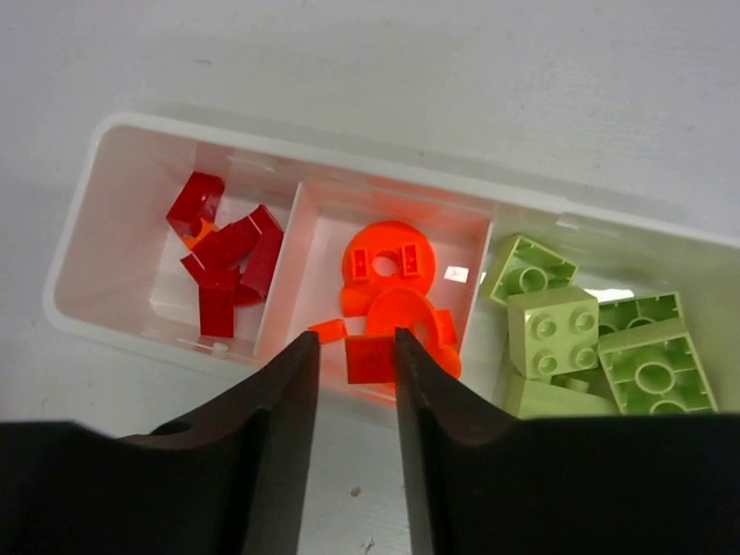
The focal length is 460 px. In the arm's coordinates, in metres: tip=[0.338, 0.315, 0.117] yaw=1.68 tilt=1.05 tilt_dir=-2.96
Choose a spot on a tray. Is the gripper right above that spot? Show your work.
Tray: pixel (347, 160)
Spot straight below the gripper: (358, 340)
Gap right in the image ≈ -0.007 m
Gap up in the image ≈ 0.073 m
Image right, in the arm's axes = (cos(yaw), sin(yaw)) = (cos(1.68), sin(1.68)) = (-0.109, 0.994)
Image up, in the arm's axes = (-sin(yaw), cos(yaw)) = (-0.994, -0.109)
Move = gap right × image right + gap up × image up = -0.007 × (-0.109, 0.994) + 0.073 × (-0.994, -0.109) = (-0.072, -0.015) m
Goal = tip + move = (0.338, 0.315) + (-0.072, -0.015) = (0.266, 0.300) m
Length of the move = √((-0.072)² + (-0.015)²) = 0.074 m
Lined up (within 0.02 m)? 0.074 ≥ 0.02, so no
